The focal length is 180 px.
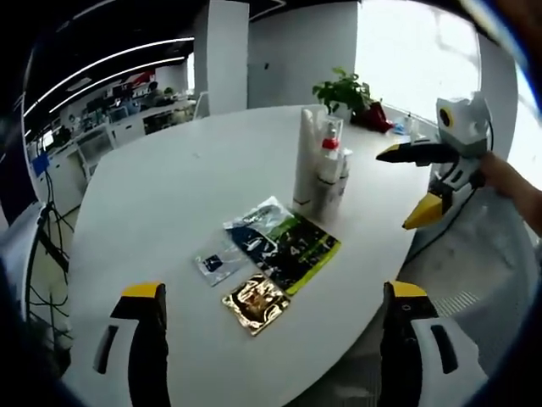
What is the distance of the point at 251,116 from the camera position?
37.71 inches

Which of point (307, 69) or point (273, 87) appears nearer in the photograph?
point (307, 69)

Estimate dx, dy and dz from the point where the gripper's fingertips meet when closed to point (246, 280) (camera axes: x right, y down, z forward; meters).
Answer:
(-0.035, 0.051, 0.096)

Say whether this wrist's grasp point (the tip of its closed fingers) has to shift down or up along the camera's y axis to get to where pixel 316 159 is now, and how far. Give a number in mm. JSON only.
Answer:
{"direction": "up", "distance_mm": 114}

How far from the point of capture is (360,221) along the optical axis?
0.310m

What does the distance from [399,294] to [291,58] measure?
3333mm

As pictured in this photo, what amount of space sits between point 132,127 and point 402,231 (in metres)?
2.480

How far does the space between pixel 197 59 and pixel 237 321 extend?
10.793ft

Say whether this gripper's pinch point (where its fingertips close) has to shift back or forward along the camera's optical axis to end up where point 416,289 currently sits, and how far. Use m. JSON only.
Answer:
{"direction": "back", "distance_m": 0.047}

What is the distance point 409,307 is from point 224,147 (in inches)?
24.04

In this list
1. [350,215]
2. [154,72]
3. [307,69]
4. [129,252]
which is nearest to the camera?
[129,252]

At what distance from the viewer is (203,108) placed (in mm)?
2382

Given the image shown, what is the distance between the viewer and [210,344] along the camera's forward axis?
0.147m

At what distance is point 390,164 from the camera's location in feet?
1.740

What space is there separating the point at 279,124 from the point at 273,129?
0.103 m

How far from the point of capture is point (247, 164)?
1.539ft

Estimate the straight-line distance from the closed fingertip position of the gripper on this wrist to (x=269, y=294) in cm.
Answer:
10.3

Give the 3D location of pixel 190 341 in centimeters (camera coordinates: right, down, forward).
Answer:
(-9.7, 16.0, 14.6)

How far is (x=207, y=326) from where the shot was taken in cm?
16.5

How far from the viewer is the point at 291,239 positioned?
272 mm

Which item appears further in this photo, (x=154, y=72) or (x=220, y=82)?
(x=154, y=72)

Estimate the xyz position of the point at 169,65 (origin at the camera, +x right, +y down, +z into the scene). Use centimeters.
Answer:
(-333.2, -438.2, 368.0)

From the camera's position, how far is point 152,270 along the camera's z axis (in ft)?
0.695

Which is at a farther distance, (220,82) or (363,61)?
(220,82)

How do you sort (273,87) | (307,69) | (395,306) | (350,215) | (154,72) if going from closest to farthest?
(395,306), (350,215), (307,69), (273,87), (154,72)

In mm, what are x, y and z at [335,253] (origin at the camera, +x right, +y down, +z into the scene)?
(93, 76, 255)

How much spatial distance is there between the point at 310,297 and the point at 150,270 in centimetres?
23.6
